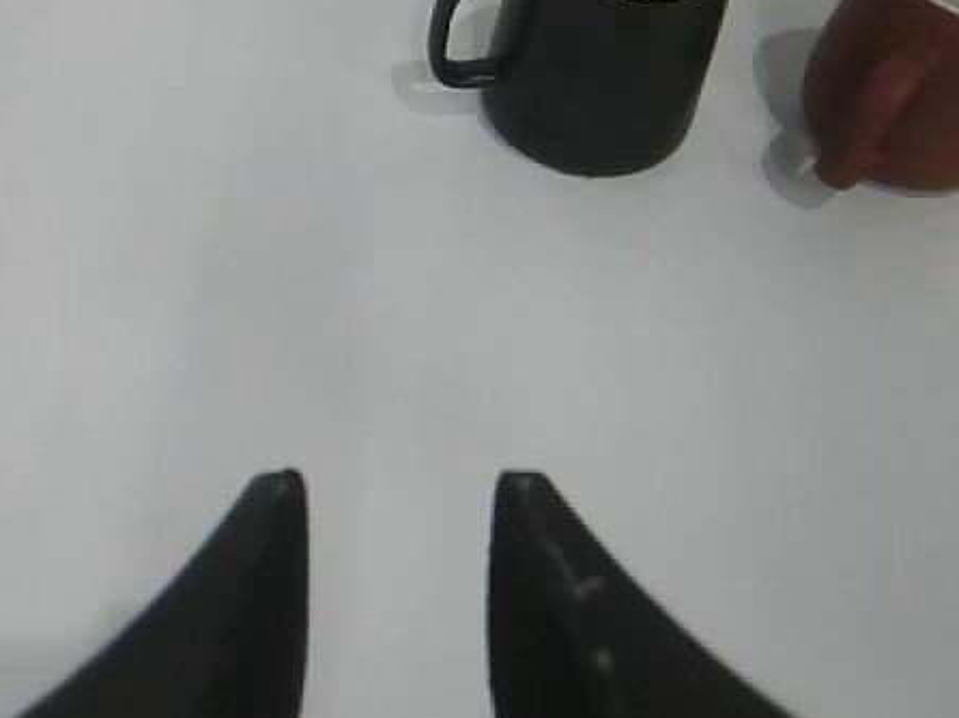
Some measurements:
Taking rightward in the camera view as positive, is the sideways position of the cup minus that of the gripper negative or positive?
positive
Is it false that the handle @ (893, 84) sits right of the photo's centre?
no
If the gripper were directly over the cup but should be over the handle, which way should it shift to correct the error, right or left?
right
